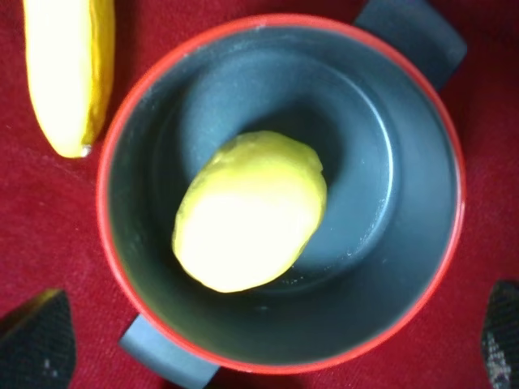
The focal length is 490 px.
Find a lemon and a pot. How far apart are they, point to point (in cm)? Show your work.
Lemon: at (250, 211), depth: about 20.6 cm
Pot: at (422, 243), depth: about 22.6 cm
Gap in the image plane: about 7.9 cm
Depth gap = 22.6 - 20.6 = 2.0 cm
Straight-line distance = sqrt(gap in the image plane^2 + depth gap^2) = sqrt(7.9^2 + 2.0^2) = 8.1 cm
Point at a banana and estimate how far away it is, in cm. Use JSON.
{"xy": [69, 73], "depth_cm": 23.5}
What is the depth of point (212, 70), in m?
0.254
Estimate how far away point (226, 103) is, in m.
0.260
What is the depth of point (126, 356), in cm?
27.8
